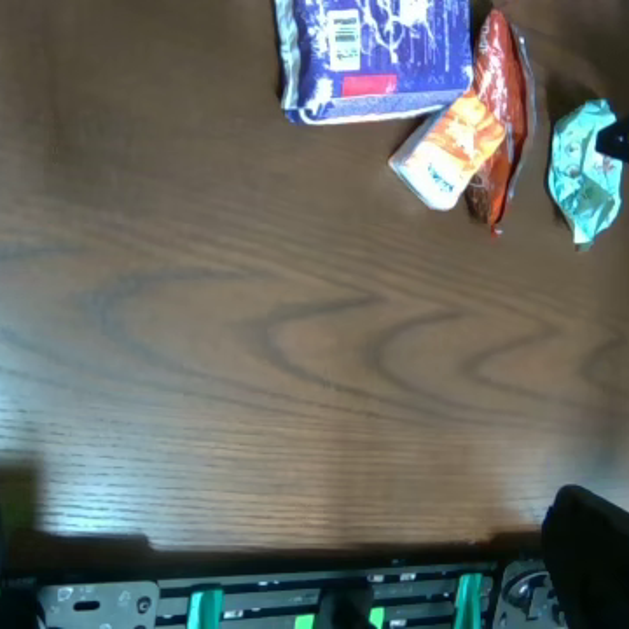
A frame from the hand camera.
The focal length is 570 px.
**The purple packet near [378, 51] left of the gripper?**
no

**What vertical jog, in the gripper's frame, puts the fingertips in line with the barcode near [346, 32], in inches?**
Go 3.0 inches up.

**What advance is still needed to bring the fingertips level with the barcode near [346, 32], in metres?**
The barcode near [346, 32]: 0.308 metres.

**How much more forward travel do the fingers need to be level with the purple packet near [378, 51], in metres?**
About 0.313 metres, forward only.

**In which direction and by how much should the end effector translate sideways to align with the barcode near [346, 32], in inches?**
Estimate: 1.8 inches to the right.

